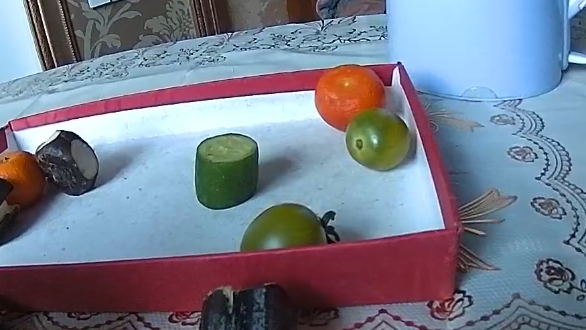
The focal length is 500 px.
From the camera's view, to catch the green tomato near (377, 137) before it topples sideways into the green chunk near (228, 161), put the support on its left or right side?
Left.
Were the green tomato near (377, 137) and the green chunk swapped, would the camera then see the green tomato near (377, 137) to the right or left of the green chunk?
Left.
